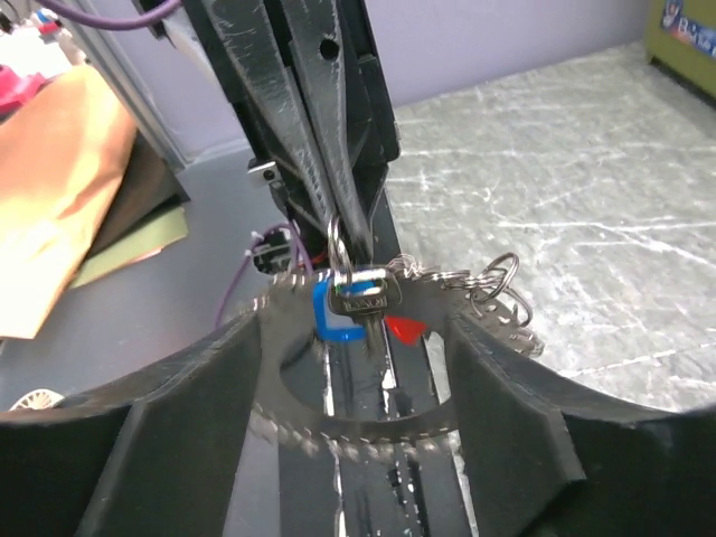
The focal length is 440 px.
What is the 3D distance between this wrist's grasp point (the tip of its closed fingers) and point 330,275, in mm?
17

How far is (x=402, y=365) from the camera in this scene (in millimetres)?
441

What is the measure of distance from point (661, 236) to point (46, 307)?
74.2 centimetres

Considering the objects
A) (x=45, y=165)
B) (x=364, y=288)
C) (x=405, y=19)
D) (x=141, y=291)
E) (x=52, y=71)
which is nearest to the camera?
(x=364, y=288)

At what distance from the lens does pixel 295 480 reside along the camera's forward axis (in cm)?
38.6

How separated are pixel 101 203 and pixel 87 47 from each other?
229 millimetres

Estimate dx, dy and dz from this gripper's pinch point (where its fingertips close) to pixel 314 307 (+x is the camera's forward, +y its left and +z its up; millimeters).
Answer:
(2, 12, 5)

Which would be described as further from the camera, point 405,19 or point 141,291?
point 405,19

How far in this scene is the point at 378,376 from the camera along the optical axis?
1.413ft

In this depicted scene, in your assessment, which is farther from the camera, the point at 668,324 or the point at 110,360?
the point at 110,360

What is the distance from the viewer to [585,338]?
1.351ft

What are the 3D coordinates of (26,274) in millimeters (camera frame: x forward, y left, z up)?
(587, 459, -11)

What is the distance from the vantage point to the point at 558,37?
27.97 inches

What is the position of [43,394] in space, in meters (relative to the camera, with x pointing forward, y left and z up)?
(0.485, 0.360, -0.142)

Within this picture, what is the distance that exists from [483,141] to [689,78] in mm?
274

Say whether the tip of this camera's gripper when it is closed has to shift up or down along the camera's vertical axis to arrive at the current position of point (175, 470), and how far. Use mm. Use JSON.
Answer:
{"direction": "down", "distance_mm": 21}

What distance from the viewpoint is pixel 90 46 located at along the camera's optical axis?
0.594 metres

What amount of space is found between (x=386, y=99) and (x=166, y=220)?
55.1cm

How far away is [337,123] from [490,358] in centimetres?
10.5

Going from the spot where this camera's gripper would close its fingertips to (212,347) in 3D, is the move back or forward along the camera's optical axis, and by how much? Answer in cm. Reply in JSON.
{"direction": "back", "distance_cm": 4.0}

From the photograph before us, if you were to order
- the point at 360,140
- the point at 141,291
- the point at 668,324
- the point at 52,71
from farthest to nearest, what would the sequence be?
the point at 52,71
the point at 141,291
the point at 668,324
the point at 360,140

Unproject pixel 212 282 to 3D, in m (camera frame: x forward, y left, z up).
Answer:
(0.564, 0.198, -0.020)

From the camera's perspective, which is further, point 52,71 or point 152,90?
point 52,71

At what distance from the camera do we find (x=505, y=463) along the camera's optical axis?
0.273 ft

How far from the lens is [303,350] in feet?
1.536

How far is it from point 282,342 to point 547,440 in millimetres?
126

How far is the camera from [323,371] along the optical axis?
1.468ft
